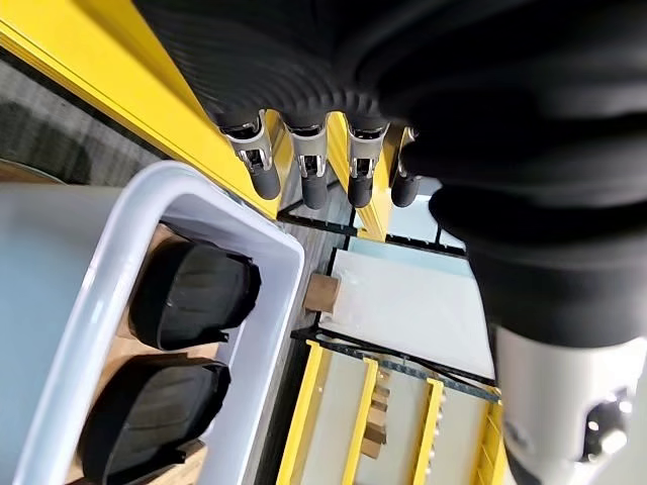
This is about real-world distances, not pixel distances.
The direct distance between the spot at pixel (582,190) and the spot at pixel (587,448) works out to 0.05 meters.
The direct distance between the spot at pixel (387,435) and the spot at pixel (379,353) works out to 0.38 meters.
The direct distance between the spot at pixel (408,438) and the spot at pixel (260,381) works out to 1.17 meters.
The range from the camera to the spot at pixel (379,353) is 1.67 meters.
